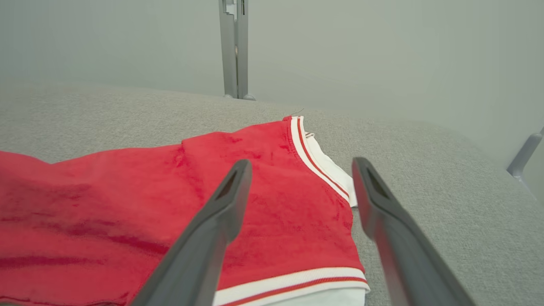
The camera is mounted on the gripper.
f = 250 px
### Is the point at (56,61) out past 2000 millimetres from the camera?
nope

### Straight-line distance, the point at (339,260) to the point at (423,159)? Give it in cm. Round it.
22 centimetres

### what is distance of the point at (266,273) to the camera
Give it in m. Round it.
0.19 metres

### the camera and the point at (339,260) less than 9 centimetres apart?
nope

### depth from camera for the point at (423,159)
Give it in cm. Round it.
33 centimetres

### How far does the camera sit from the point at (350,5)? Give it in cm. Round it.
62 centimetres

